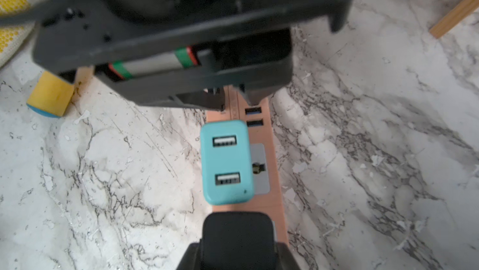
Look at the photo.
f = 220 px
Where in the image can you see the teal charger?
(226, 162)
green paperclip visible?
No
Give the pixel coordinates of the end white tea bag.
Not in view
